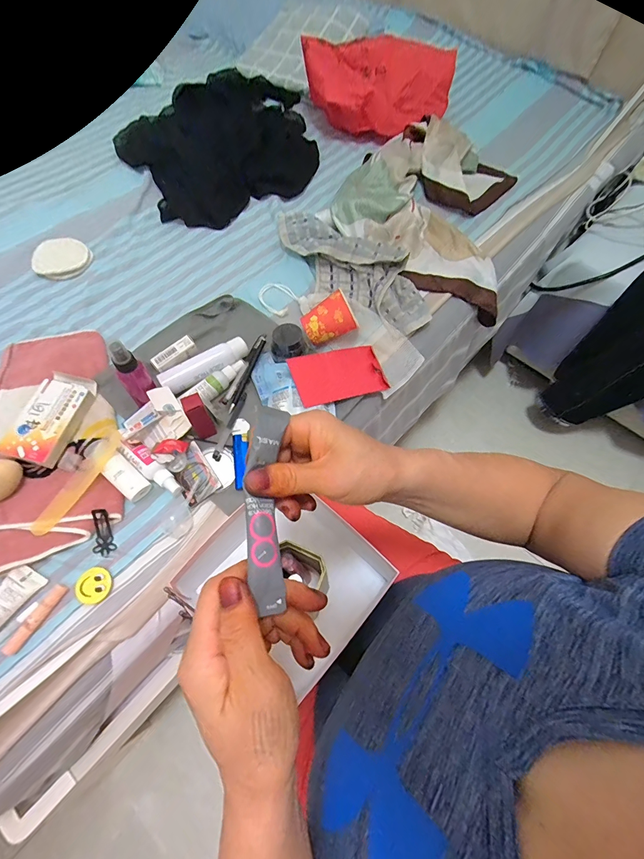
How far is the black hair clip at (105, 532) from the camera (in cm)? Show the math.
Endpoints: (103, 508), (105, 557)
Physical size ≈ 6.4 cm
Apparent size = √((105 - 103)² + (557 - 508)²) = 49 px
Focal length ≈ 360 px
Depth = focal length × physical size / apparent size = 360 × 6.4 / 49 = 47.0 cm
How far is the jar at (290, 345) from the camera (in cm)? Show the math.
Endpoints: (270, 349), (306, 337)
Physical size ≈ 6.2 cm
Apparent size = √((306 - 270)² + (349 - 337)²) = 38 px
Depth = focal length × physical size / apparent size = 360 × 6.2 / 38 = 58.7 cm
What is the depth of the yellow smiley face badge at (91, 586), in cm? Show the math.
Endpoints: (94, 566), (94, 605)
Physical size ≈ 4.9 cm
Apparent size = 605 - 566 = 39 px
Depth = focal length × physical size / apparent size = 360 × 4.9 / 39 = 45.2 cm
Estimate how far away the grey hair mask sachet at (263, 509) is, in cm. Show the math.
Endpoints: (268, 407), (264, 618)
Physical size ≈ 14.0 cm
Apparent size = √((268 - 264)² + (618 - 407)²) = 211 px
Depth = focal length × physical size / apparent size = 360 × 14.0 / 211 = 23.9 cm
